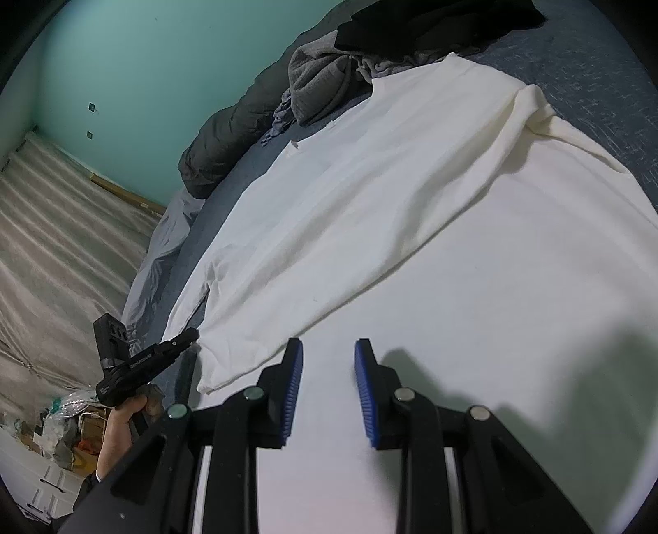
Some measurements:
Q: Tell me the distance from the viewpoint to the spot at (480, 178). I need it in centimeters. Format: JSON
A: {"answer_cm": 13}
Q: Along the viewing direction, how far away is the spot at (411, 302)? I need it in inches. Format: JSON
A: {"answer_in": 5}
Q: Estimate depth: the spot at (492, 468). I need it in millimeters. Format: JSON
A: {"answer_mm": 44}
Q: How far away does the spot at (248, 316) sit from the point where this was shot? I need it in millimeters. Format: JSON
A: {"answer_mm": 264}
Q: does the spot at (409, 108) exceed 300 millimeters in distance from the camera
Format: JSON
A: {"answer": false}
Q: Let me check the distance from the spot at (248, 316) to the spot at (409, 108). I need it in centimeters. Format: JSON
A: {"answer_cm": 29}
